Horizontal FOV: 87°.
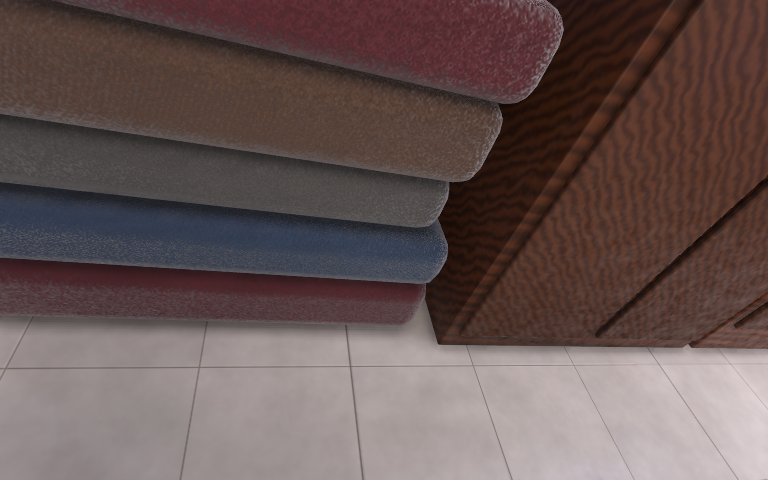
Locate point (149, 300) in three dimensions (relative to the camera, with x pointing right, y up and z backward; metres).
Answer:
(-0.607, -0.157, -1.051)

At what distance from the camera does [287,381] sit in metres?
1.134

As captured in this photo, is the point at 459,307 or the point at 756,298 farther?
the point at 756,298

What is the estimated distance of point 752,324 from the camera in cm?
161.1

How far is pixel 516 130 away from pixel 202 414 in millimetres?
1075

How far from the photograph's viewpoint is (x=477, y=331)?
1300 mm

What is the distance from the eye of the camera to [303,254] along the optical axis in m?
1.024

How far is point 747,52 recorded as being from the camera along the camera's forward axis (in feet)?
2.430

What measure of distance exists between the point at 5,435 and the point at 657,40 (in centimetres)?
151.8

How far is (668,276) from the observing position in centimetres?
125.2

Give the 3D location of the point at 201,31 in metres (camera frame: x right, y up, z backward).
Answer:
(-0.299, 0.341, -0.665)

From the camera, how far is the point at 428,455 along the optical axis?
1099 millimetres

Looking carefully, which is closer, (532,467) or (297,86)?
(297,86)

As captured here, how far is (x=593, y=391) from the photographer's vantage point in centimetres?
142.1

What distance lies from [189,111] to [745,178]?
1259 mm

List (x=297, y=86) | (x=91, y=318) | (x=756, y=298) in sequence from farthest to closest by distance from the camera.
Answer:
(x=756, y=298) → (x=91, y=318) → (x=297, y=86)

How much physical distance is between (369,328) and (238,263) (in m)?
0.513

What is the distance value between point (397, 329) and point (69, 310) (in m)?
0.917

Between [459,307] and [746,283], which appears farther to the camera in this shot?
[746,283]

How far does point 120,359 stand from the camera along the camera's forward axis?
1.049m

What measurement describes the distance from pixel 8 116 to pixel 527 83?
3.219 ft

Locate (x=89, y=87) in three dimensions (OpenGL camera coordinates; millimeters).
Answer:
(-499, 258, -688)

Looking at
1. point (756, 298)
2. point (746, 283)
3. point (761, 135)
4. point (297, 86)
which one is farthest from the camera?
point (756, 298)
